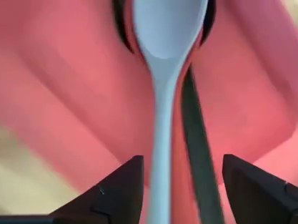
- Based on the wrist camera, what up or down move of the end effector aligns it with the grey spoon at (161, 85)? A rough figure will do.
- 25 millimeters up
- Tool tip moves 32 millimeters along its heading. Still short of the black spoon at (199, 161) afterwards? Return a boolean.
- True
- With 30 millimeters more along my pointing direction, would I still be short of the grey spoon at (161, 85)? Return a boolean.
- True
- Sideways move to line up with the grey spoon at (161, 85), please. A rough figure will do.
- 14 millimeters left
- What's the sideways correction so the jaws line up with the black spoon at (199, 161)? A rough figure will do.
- 16 millimeters right
